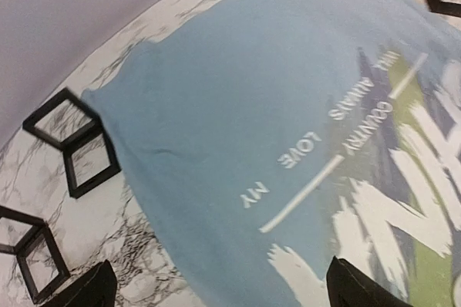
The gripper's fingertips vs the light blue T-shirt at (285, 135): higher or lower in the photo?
In the photo, the gripper's fingertips appear lower than the light blue T-shirt at (285, 135).
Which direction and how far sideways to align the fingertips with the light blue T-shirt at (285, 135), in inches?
Maybe 2.4 inches right.
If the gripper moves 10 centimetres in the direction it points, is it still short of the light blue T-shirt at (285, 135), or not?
yes
